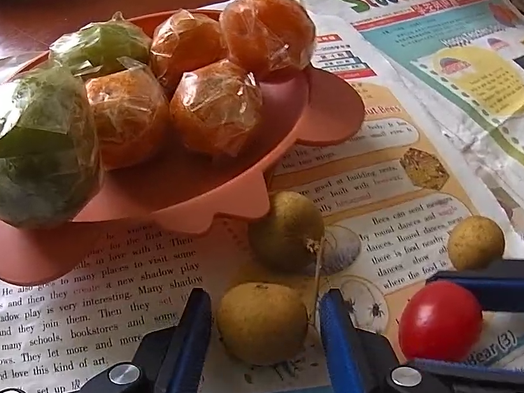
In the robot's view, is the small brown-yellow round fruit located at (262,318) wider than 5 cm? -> No.
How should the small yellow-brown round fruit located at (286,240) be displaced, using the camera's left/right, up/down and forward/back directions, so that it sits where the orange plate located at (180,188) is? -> Left by 4.0 cm / up by 1.8 cm / forward by 2.6 cm.
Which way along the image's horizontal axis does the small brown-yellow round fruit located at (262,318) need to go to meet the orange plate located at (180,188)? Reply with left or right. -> Left.
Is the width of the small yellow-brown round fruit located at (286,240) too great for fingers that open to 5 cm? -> No.
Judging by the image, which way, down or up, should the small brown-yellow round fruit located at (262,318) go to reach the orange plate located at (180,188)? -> Up.
